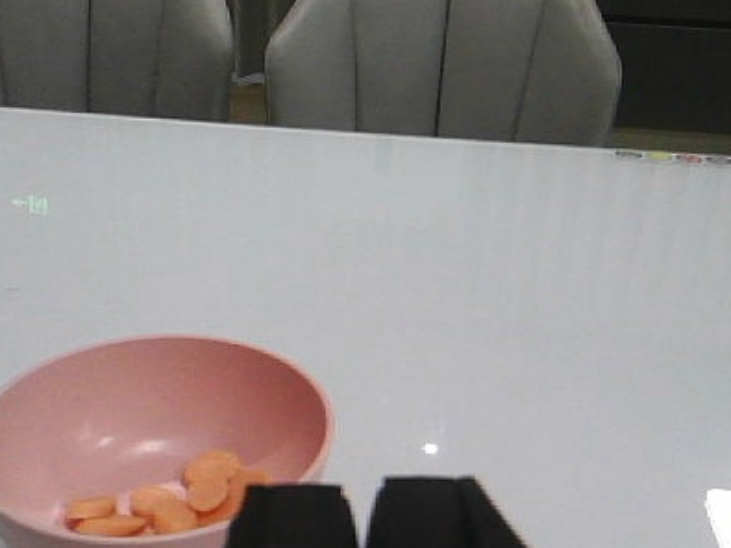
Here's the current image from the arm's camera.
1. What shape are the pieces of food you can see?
Round, flat slices
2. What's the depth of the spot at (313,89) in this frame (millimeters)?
Approximately 1281 millimeters.
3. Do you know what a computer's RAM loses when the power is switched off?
The data stored in it
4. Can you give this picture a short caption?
Orange slices in a bowl on a white table
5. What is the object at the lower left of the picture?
It's a pink bowl with some orange pieces in it.
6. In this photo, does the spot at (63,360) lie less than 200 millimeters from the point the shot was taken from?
Nope
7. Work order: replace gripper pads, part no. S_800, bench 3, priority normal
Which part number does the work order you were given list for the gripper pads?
The part number listed is S_800.
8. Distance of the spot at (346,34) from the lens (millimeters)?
About 1309 millimeters from the camera.
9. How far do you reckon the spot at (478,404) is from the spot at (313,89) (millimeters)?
Roughly 880 millimeters in a straight line.
